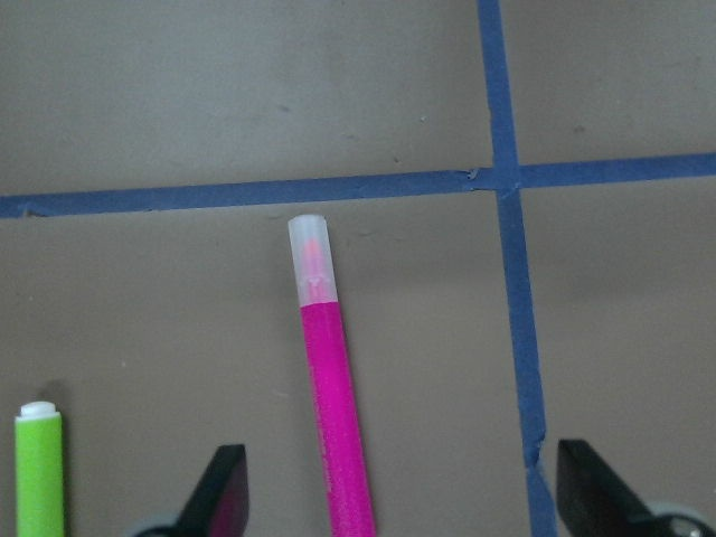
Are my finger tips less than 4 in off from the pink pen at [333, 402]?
yes
